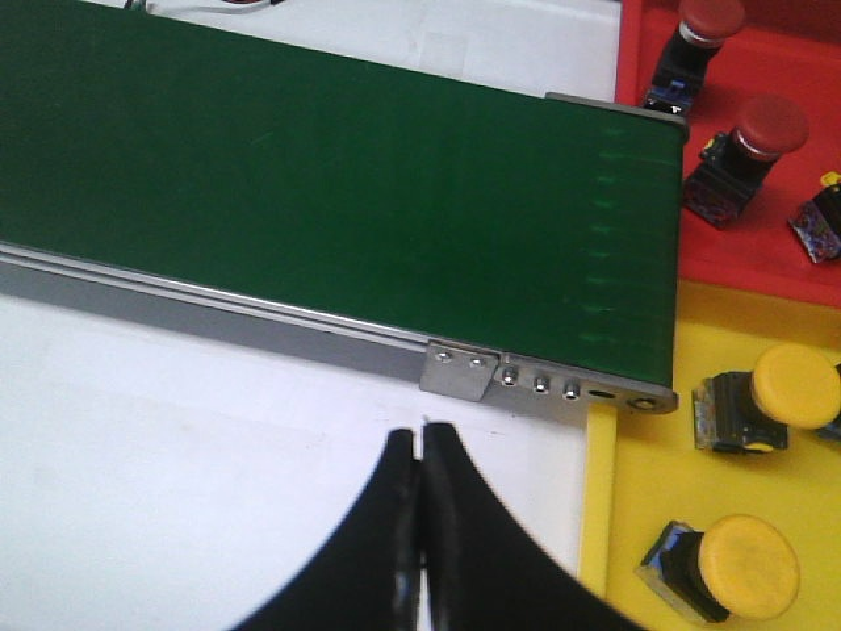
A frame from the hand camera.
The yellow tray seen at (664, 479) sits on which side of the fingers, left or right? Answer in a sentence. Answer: To line up with the yellow tray seen at (664, 479), the gripper must shift right.
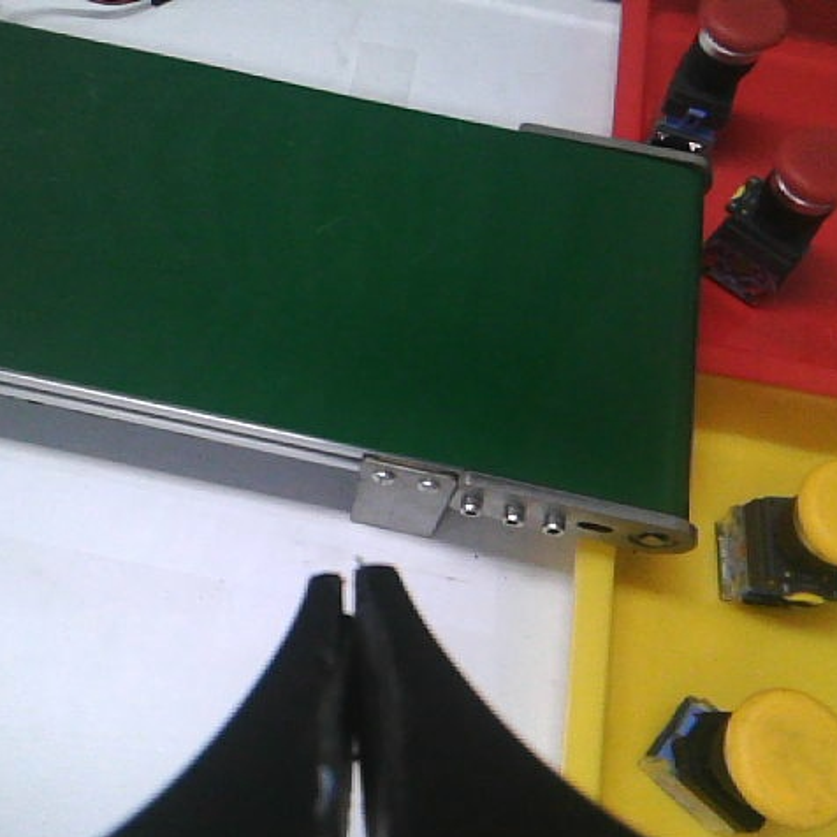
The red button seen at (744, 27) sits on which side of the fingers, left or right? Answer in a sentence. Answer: To line up with the red button seen at (744, 27), the gripper must shift right.
